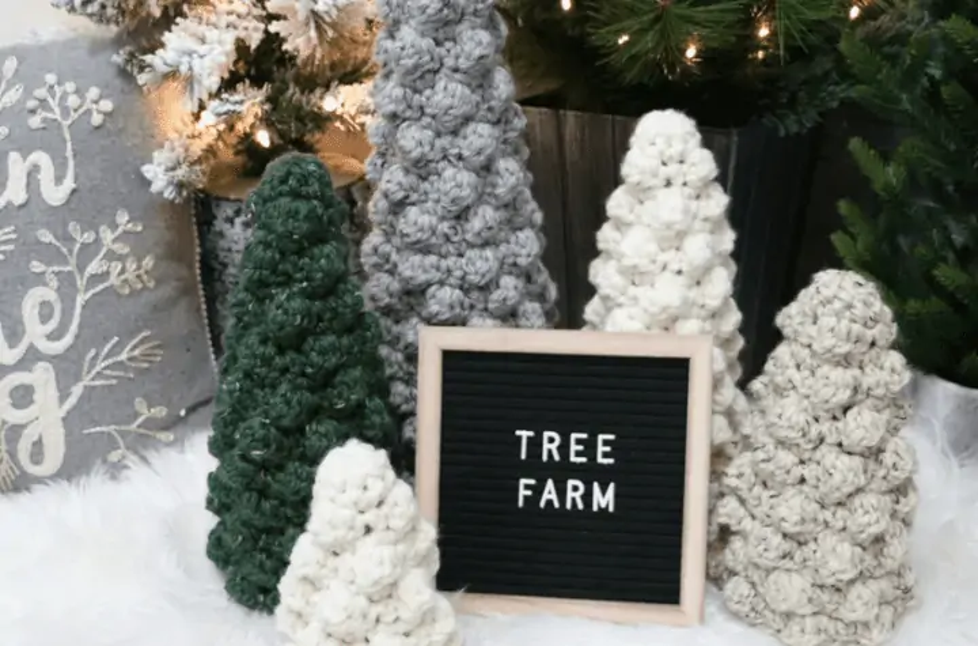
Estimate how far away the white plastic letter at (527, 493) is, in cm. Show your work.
Endpoints: (523, 477), (521, 508)
Real span ~ 2.4 cm
Apparent span = sqrt((523 - 521)**2 + (508 - 477)**2) = 31 px
Focal length ~ 1070 px
Distance = focal length * real span / apparent span = 1070 * 2.4 / 31 = 82.8 cm
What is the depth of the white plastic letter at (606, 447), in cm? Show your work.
Endpoints: (606, 433), (604, 464)
Real span ~ 2.4 cm
Apparent span = sqrt((606 - 604)**2 + (464 - 433)**2) = 31 px
Distance = focal length * real span / apparent span = 1070 * 2.4 / 31 = 82.8 cm
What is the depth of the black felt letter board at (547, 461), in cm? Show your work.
Endpoints: (562, 354), (562, 598)
Real span ~ 19.1 cm
Apparent span = 598 - 354 = 244 px
Distance = focal length * real span / apparent span = 1070 * 19.1 / 244 = 83.8 cm
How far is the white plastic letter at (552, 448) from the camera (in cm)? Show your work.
Endpoints: (546, 431), (545, 461)
Real span ~ 2.4 cm
Apparent span = sqrt((546 - 545)**2 + (461 - 431)**2) = 30 px
Distance = focal length * real span / apparent span = 1070 * 2.4 / 30 = 85.6 cm
